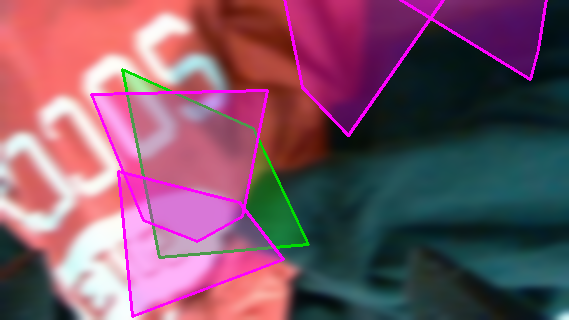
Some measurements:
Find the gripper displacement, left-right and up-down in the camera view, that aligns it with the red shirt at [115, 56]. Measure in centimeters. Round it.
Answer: Left: 5 centimetres, up: 1 centimetre
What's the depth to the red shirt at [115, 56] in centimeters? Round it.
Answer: 20 centimetres
